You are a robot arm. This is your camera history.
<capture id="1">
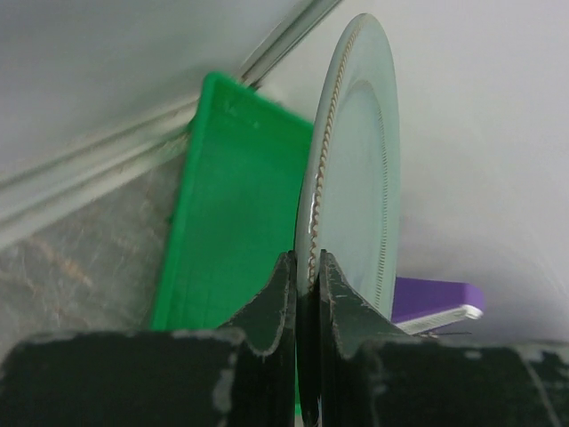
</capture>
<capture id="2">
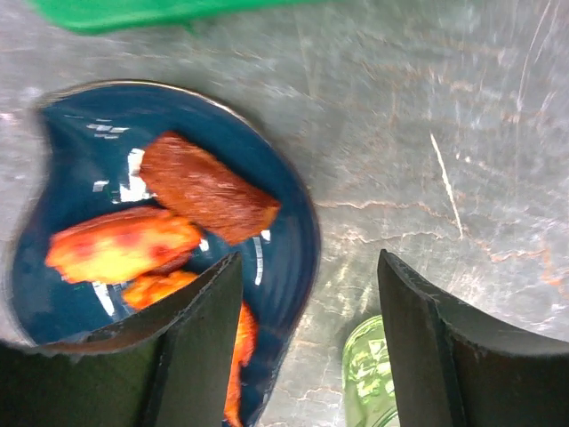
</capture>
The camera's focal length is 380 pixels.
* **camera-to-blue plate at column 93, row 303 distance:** 0.225m.
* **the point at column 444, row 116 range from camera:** 0.220m.
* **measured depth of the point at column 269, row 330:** 0.223m.
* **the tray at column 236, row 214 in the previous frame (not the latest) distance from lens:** 0.497m.
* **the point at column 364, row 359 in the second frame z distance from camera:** 0.223m.
